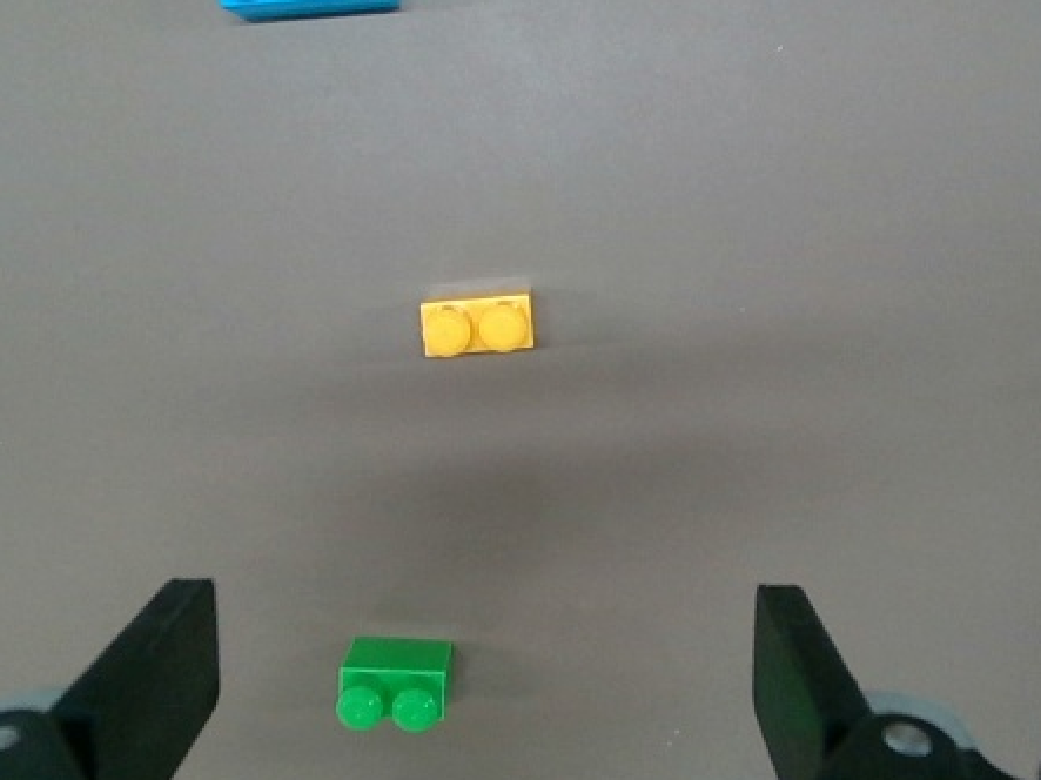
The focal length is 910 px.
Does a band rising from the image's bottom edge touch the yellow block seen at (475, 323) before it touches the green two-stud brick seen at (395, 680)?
no

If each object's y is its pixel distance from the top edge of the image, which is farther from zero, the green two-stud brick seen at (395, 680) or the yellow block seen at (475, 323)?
the green two-stud brick

